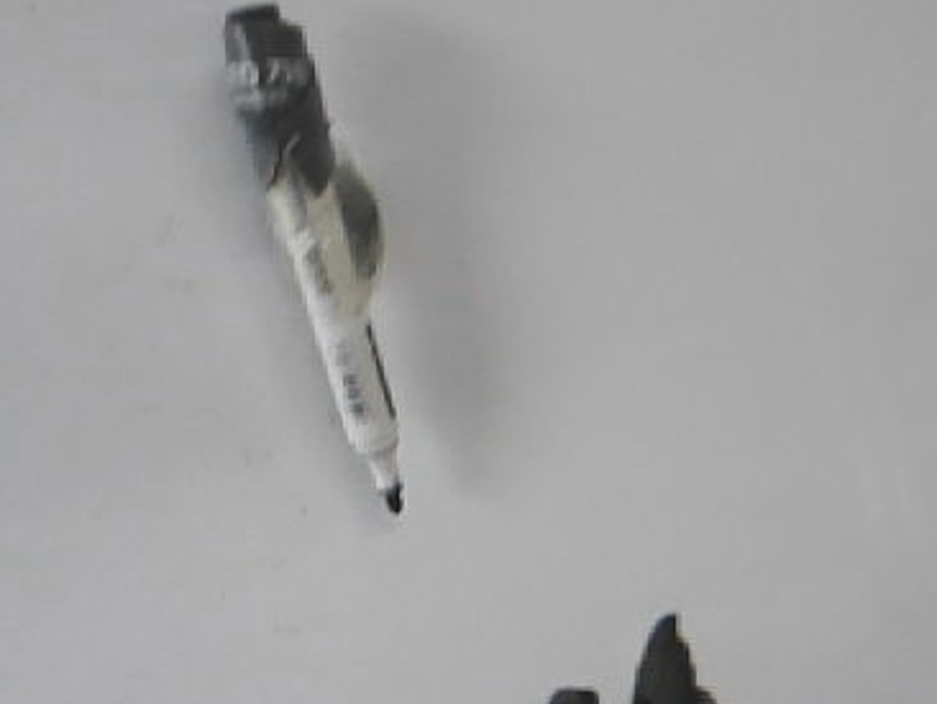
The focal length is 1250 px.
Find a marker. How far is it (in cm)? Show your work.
Position in the image: (323, 211)
Endpoints: (251, 5), (396, 418)
Apparent span = √((396 - 251)² + (418 - 5)²) = 438 px
True span ≈ 11.1 cm
Distance from the camera = focal length × true span / apparent span = 1250 × 11.1 / 438 = 31.7 cm
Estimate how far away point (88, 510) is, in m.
0.36
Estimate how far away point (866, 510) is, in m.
0.42
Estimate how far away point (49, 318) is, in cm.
34.2
